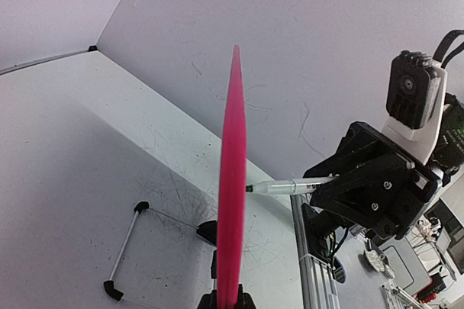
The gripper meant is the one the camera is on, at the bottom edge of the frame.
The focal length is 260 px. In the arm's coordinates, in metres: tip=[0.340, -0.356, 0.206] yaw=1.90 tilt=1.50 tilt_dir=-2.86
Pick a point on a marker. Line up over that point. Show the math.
Marker: pixel (293, 186)
Spot straight below the gripper: below the picture
Gap right in the picture ≈ 0.029 m
Gap up in the picture ≈ 0.075 m
Picture right, in the arm's axes = (cos(yaw), sin(yaw)) = (cos(1.90), sin(1.90)) = (-0.323, 0.946)
Picture up, in the arm's axes = (-sin(yaw), cos(yaw)) = (-0.946, -0.323)
Move = gap right × picture right + gap up × picture up = 0.029 × (-0.323, 0.946) + 0.075 × (-0.946, -0.323) = (-0.080, 0.003) m
New position = tip + move = (0.340, -0.356) + (-0.080, 0.003) = (0.260, -0.353) m
Distance to move = √((-0.080)² + 0.003²) = 0.080 m
Lined up before moving (within 0.02 m)? 0.080 ≥ 0.02, so no
